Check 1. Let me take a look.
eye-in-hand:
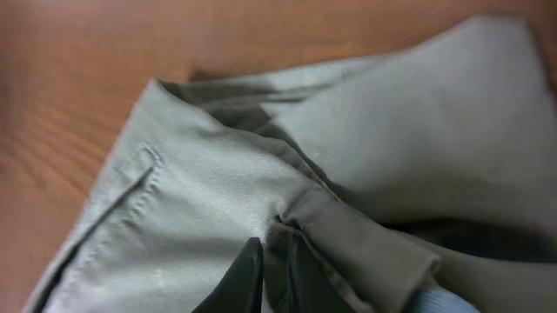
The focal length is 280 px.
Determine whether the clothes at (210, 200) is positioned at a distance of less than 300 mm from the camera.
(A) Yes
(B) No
(A)
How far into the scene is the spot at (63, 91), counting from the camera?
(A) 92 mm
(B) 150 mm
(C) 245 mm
(C)
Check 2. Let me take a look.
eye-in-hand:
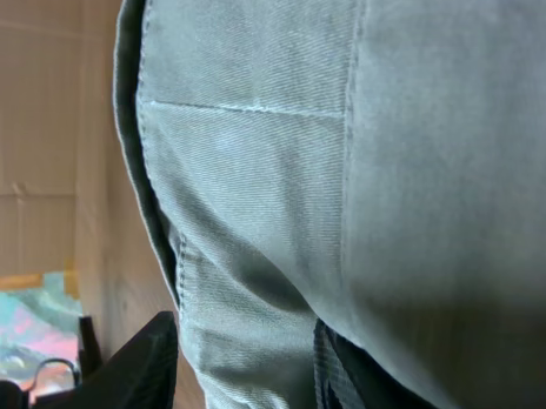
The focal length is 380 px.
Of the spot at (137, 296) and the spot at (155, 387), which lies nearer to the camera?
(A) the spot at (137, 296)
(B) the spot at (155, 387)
(B)
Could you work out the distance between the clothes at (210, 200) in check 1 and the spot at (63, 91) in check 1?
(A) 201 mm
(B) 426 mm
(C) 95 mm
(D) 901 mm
(A)
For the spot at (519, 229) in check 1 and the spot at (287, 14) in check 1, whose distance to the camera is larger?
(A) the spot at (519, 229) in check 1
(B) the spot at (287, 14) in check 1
(B)
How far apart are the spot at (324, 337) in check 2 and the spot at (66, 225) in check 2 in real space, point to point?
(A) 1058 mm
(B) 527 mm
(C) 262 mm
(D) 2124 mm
(A)
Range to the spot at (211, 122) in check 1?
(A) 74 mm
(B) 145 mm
(B)
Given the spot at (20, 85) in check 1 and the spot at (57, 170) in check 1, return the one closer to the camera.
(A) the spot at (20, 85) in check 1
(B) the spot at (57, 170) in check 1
(B)
